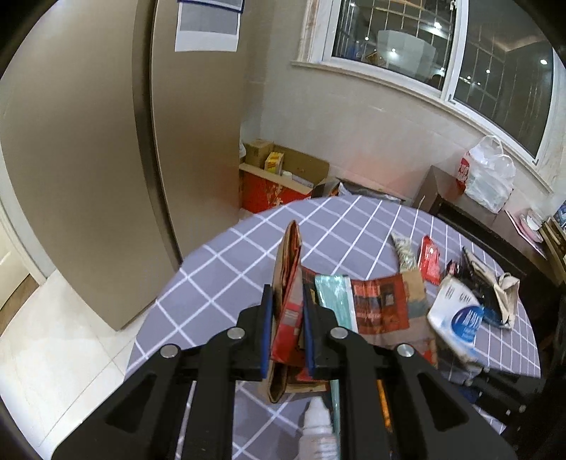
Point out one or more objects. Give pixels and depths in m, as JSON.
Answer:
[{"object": "bench", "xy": [219, 269], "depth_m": 0.200}]

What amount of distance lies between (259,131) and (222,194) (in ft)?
1.84

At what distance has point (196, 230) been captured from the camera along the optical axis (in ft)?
3.11

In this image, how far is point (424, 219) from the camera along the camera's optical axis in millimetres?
319

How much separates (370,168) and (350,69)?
543mm

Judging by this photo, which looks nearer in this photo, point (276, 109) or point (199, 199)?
point (199, 199)

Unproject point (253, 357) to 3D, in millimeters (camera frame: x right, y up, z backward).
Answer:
(-11, -43, -67)

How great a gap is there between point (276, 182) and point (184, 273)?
961 millimetres

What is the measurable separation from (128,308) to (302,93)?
1.35m

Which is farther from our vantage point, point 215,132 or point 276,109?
point 276,109

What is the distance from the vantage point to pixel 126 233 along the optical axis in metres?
0.59

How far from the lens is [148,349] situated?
131 mm

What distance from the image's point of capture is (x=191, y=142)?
26.89 inches

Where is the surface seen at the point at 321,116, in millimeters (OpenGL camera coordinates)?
(198, 648, -1036)

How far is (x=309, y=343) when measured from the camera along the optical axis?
7.6 cm

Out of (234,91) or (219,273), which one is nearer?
(219,273)

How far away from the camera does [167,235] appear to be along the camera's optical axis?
0.80 m

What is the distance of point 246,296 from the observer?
18.4 cm
